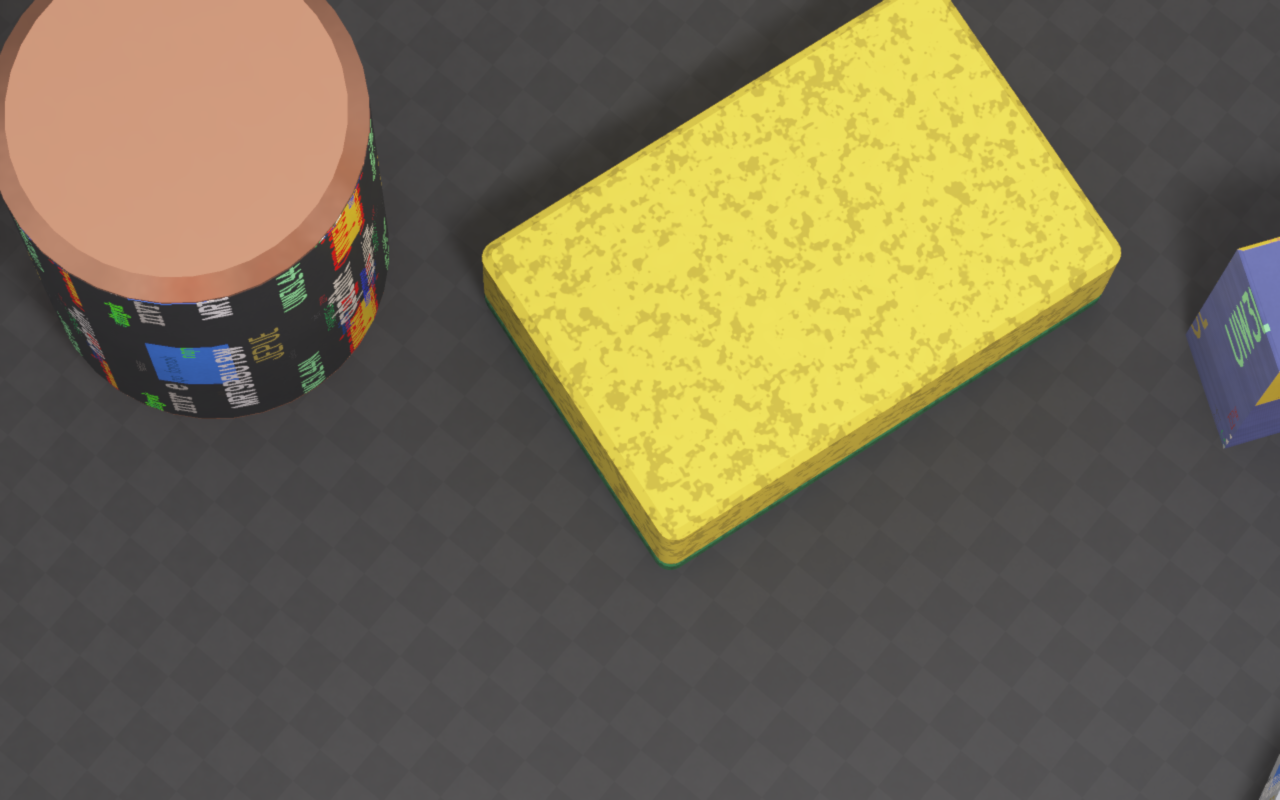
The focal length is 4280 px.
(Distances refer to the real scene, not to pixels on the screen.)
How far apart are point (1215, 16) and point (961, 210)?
90 mm

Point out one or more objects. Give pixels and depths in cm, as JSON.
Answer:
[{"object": "sponge", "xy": [797, 273], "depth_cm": 89.5}]

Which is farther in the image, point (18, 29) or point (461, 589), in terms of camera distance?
point (461, 589)

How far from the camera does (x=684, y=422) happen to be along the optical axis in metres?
0.887

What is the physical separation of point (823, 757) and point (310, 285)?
157mm

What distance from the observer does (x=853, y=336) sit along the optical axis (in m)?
0.892

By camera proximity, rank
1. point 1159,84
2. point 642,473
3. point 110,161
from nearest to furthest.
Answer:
point 110,161
point 642,473
point 1159,84

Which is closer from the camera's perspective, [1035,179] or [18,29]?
[18,29]

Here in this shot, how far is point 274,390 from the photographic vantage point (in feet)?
2.965

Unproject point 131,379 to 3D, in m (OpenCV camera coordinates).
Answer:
(-0.107, -0.004, 0.897)

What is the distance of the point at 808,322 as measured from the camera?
2.928ft

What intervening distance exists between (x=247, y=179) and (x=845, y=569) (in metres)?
0.173

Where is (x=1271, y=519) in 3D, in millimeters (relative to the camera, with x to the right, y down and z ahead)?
(136, 26, 923)

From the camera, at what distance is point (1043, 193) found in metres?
0.900

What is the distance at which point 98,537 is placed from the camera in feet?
3.006

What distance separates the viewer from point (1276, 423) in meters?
0.913

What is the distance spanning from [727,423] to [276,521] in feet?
0.338

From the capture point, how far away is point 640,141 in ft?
3.079
